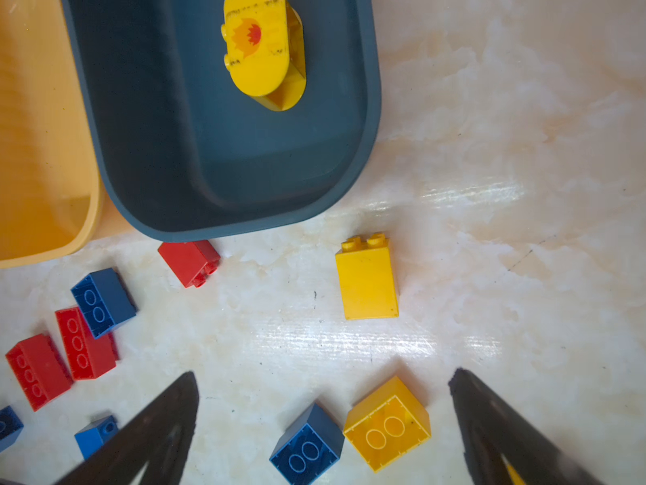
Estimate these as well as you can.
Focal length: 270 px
Relative to the camera, the rounded yellow lego at (263, 26) sits at a depth of fifteen centimetres.
To fit around the yellow brick at (386, 423), the fingers should spread five centimetres.
The dark blue-grey tub at (212, 167) appears at a camera distance of twenty-one centimetres.
The range from the camera to the yellow brick at (386, 423) is eighteen centimetres.
